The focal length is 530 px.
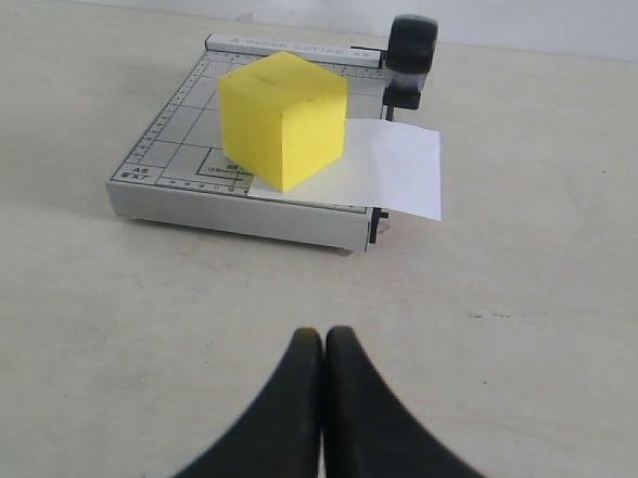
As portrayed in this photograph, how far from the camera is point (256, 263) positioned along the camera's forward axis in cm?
35.9

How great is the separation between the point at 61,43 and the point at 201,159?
325 mm

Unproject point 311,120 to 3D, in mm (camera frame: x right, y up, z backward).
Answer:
(-4, 74, -333)

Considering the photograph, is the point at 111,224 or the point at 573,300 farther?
the point at 111,224

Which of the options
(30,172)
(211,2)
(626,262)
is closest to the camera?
(626,262)

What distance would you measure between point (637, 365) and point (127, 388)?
285 millimetres

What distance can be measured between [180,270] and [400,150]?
0.179 meters

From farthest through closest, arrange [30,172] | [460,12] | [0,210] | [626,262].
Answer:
[460,12] > [30,172] > [0,210] > [626,262]

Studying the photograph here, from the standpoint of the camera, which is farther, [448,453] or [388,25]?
[388,25]

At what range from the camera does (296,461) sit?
7.0 cm

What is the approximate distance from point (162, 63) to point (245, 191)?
0.917ft

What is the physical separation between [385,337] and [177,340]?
0.122m

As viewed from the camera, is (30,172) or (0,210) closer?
(0,210)

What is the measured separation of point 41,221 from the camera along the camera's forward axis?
15.09 inches

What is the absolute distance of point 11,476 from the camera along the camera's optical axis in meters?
0.261

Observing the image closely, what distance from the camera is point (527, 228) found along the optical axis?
1.279ft

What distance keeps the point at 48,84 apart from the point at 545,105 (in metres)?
0.481

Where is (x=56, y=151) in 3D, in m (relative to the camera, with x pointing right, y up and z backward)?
(-0.215, 0.072, -0.443)

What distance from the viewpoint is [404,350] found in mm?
314

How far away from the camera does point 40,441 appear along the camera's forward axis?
0.896 ft

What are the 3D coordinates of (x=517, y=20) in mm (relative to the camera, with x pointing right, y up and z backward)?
(218, 241, -582)

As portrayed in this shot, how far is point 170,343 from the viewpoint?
1.031ft

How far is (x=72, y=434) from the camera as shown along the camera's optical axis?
10.87 inches
